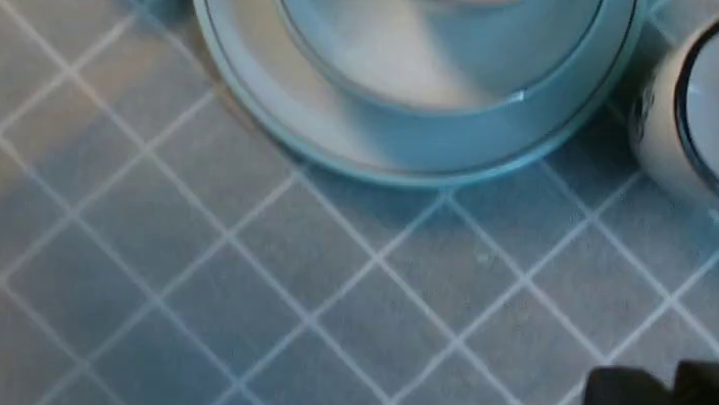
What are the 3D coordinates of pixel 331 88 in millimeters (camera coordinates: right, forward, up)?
(-11, 370, 46)

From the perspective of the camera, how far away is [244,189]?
1.238ft

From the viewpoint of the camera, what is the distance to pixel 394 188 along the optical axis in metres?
0.384

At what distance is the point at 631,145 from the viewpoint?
0.379 metres

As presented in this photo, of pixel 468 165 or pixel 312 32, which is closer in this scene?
pixel 312 32

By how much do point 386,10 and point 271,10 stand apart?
0.165ft

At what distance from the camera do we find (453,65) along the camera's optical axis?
346mm

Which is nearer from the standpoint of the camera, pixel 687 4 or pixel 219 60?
pixel 219 60

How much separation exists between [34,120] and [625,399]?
31.4 cm

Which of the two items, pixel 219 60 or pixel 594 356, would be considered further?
pixel 594 356

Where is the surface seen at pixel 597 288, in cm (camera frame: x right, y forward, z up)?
(10.0, 39.4, -3.6)

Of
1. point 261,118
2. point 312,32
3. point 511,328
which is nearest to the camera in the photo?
point 312,32

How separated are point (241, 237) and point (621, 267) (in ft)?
0.525

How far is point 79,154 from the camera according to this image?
0.370 metres

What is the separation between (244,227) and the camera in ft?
1.237

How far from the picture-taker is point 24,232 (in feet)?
1.205

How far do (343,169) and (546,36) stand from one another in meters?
0.092

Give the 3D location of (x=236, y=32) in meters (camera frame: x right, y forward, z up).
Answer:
(-0.049, 0.363, 0.067)

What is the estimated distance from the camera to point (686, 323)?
39.8cm

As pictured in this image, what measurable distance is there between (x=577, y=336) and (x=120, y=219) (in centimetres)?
19.6

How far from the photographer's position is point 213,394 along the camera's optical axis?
0.375 m

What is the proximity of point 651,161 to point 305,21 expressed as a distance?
14.0 cm

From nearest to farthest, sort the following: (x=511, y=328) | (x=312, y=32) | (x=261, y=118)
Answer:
1. (x=312, y=32)
2. (x=261, y=118)
3. (x=511, y=328)
